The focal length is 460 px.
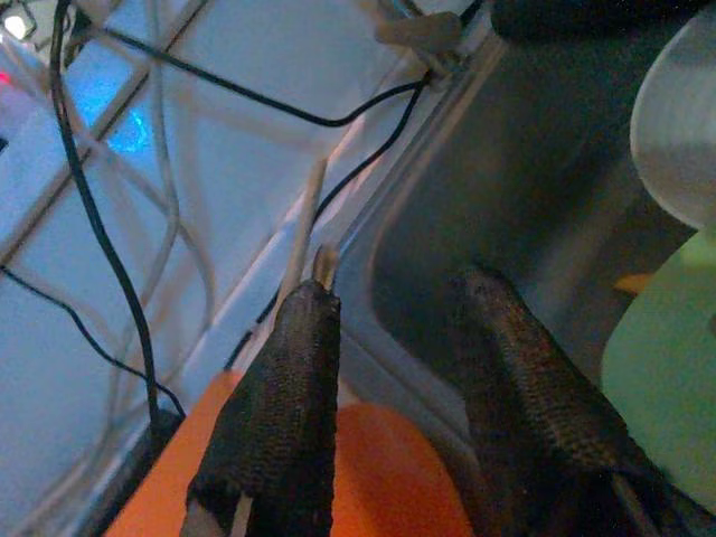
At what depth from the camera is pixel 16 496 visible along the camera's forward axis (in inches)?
14.77

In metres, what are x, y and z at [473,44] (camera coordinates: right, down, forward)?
(0.101, -0.206, 0.407)

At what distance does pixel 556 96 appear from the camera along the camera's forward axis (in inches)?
15.17

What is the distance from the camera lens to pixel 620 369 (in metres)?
0.29

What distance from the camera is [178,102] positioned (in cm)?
36.2

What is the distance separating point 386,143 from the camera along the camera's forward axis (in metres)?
0.42

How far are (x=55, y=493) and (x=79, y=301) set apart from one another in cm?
17.0

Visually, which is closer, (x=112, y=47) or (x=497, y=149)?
(x=112, y=47)

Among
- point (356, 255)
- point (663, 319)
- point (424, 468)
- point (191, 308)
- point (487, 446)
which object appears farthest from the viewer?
point (191, 308)

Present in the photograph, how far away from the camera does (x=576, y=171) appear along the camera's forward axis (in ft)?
1.30

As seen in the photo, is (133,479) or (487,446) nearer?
(487,446)

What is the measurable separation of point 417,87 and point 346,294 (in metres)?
0.22

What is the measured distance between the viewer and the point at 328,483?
6.6 cm

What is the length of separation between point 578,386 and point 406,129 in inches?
15.06

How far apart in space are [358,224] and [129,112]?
198mm

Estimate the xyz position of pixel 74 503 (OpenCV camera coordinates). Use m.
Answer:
(-0.248, 0.199, 0.389)

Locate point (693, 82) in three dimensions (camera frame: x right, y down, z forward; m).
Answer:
(0.220, -0.127, 0.299)

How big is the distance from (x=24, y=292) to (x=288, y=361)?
1.210 feet

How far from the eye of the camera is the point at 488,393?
73 millimetres

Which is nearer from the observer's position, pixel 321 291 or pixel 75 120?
pixel 321 291

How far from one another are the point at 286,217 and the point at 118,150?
0.15 m

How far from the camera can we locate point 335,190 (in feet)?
1.39

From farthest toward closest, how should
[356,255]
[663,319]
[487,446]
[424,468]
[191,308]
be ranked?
1. [191,308]
2. [356,255]
3. [663,319]
4. [424,468]
5. [487,446]
